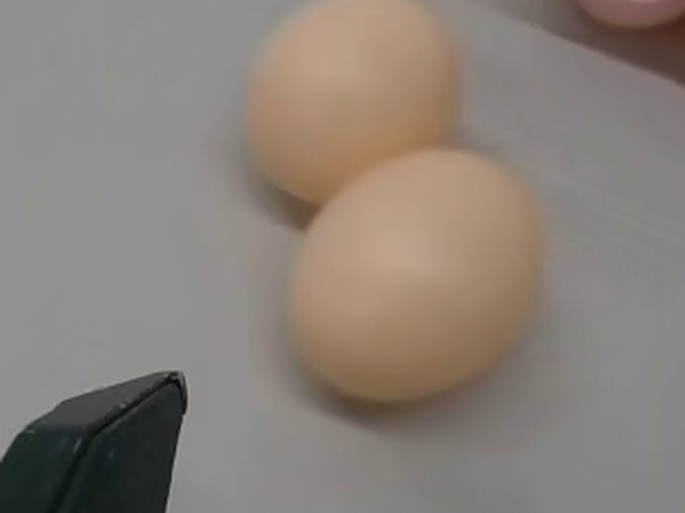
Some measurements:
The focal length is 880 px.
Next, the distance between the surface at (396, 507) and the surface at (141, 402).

around 6.7 cm

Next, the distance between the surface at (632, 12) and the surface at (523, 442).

around 11.7 cm

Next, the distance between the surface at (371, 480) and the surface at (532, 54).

around 11.9 cm

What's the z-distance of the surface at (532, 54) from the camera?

around 21.6 cm

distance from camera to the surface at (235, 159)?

around 18.2 cm

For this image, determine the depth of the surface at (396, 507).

around 14.2 cm

